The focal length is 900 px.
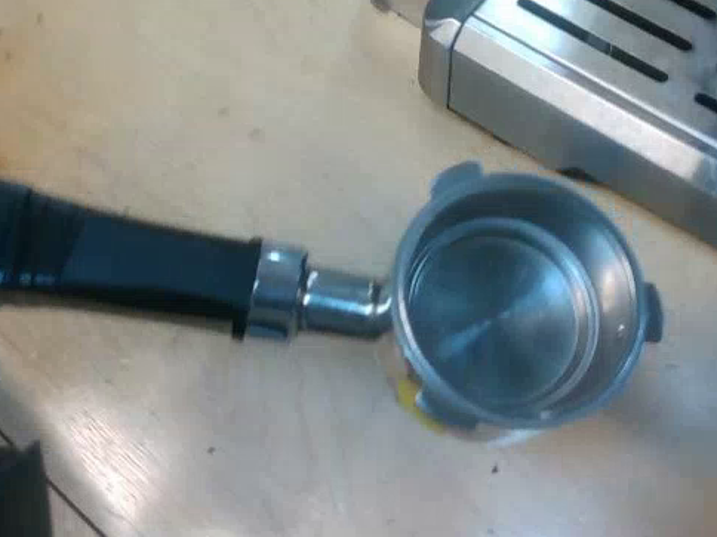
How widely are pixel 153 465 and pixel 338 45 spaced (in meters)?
0.211

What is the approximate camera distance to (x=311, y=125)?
0.424 metres

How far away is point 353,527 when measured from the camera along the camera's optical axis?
36.0 cm

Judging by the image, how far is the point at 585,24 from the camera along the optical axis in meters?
0.344

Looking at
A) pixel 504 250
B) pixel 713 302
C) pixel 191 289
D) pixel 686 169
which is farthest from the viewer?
pixel 713 302

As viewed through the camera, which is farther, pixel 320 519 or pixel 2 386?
pixel 2 386

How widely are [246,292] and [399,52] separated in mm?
238

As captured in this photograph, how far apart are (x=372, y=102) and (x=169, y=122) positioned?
10.0cm

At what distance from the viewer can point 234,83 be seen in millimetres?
441

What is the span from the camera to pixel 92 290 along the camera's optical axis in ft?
0.710

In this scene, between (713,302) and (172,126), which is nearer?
(713,302)

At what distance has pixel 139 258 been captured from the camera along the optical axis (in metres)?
0.218

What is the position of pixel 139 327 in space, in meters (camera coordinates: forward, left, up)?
(0.411, 0.098, -0.027)

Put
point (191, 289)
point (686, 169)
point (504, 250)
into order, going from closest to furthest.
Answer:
point (191, 289) < point (504, 250) < point (686, 169)

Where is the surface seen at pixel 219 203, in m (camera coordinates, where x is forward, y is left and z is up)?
(0.422, 0.064, 0.030)

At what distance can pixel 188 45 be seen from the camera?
455 millimetres

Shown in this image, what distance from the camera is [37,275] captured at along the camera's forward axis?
0.705 ft

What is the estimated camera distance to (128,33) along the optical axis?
1.526 feet

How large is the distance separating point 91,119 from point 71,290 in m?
0.258

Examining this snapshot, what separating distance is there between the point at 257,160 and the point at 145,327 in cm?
9.2

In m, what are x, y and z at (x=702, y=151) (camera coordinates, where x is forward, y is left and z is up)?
(0.319, -0.122, 0.041)

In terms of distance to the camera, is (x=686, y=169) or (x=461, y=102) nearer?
(x=686, y=169)

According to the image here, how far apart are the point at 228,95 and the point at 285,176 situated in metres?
0.054
